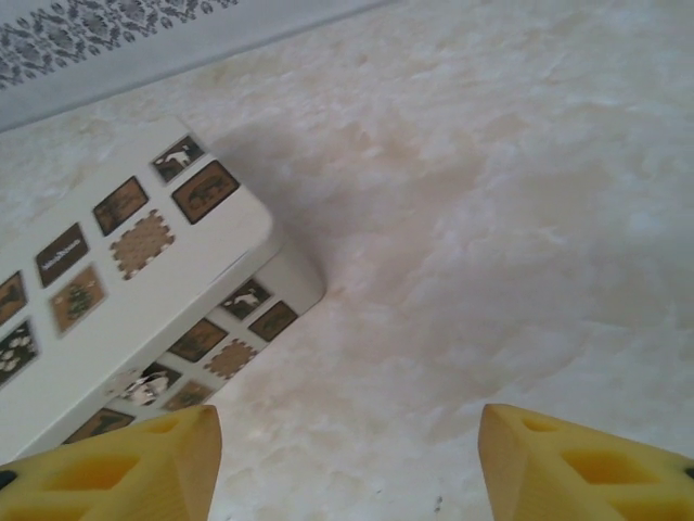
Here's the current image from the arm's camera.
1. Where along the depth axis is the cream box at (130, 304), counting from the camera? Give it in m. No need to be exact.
Looking through the camera, the cream box at (130, 304) is about 0.24 m away.
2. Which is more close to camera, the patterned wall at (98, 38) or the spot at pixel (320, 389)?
The patterned wall at (98, 38) and the spot at pixel (320, 389) differ in depth, and the closer of them is the spot at pixel (320, 389).
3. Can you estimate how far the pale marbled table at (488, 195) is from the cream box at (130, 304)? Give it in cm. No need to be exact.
The distance from the cream box at (130, 304) to the pale marbled table at (488, 195) is 24 cm.
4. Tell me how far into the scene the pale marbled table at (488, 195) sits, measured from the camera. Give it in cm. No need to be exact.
The camera is separated from the pale marbled table at (488, 195) by 30 cm.
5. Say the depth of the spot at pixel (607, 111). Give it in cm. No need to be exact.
The spot at pixel (607, 111) lies at roughly 30 cm from the camera.
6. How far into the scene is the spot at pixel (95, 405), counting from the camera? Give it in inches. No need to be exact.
The estimated depth of the spot at pixel (95, 405) from the camera is 9 in.
